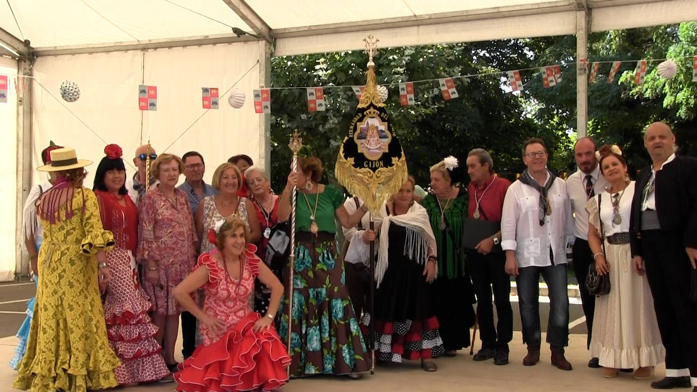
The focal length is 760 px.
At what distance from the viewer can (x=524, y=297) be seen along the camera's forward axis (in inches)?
234

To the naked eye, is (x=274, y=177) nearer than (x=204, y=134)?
No

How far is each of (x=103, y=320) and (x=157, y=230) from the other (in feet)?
2.42

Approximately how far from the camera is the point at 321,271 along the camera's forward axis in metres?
5.49

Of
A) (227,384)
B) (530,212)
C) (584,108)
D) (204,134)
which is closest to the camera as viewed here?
(227,384)

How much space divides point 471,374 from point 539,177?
1.62 m

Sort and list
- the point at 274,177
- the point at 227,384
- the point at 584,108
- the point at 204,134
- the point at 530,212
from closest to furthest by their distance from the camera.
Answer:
1. the point at 227,384
2. the point at 530,212
3. the point at 584,108
4. the point at 204,134
5. the point at 274,177

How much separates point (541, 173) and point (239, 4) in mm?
4726

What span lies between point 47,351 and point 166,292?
0.93 m

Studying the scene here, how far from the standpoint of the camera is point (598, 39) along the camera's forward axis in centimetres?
1641

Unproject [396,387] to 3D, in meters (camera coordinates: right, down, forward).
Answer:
(0.33, 1.31, 5.20)

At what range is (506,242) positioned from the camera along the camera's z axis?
5803mm

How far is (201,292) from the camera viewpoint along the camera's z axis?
5.44 metres

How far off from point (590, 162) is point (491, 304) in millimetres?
1374

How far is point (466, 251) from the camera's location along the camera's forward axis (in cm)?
618

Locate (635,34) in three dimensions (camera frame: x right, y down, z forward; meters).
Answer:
(5.92, -3.34, 15.71)

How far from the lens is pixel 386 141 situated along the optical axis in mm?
5832

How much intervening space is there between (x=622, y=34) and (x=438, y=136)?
436 centimetres

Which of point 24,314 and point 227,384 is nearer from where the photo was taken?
point 227,384

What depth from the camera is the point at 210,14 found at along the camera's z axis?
964 centimetres

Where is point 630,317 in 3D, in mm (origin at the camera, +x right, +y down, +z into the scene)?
(1945, 837, 5256)

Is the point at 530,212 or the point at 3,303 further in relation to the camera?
the point at 3,303

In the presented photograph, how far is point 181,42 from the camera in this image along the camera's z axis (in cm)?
1037
